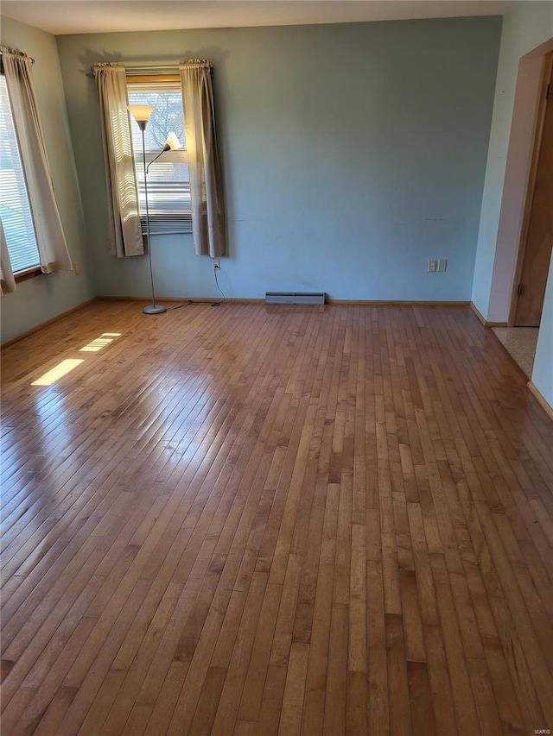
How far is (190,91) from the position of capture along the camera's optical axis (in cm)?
489

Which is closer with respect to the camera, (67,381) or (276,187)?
(67,381)

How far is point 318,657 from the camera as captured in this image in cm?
161

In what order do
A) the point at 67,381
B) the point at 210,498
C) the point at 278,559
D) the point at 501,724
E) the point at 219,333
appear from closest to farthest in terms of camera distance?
the point at 501,724 → the point at 278,559 → the point at 210,498 → the point at 67,381 → the point at 219,333

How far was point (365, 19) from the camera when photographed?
4520 mm

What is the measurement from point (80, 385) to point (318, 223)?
9.64 feet

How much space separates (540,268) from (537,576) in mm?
3318

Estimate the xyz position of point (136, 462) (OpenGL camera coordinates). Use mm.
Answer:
(-737, -502, -2691)

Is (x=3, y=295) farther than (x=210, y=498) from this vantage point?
Yes

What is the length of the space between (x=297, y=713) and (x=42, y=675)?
0.79 meters

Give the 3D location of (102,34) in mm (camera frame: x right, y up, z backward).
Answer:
(-1681, 3220, -4922)

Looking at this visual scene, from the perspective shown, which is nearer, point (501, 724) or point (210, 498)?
point (501, 724)

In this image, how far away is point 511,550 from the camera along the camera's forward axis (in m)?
2.01

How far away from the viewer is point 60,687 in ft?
5.05

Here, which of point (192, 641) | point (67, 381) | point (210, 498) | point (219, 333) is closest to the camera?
point (192, 641)

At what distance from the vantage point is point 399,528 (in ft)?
7.06

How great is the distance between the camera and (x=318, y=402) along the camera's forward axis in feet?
10.8

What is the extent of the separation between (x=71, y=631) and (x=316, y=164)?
15.1 ft

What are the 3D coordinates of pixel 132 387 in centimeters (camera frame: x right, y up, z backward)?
(-102, -14, -360)

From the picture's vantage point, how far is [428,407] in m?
3.20

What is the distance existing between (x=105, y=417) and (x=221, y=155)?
10.5ft

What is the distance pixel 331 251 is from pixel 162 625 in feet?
14.2

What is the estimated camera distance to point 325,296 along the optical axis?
5.52m
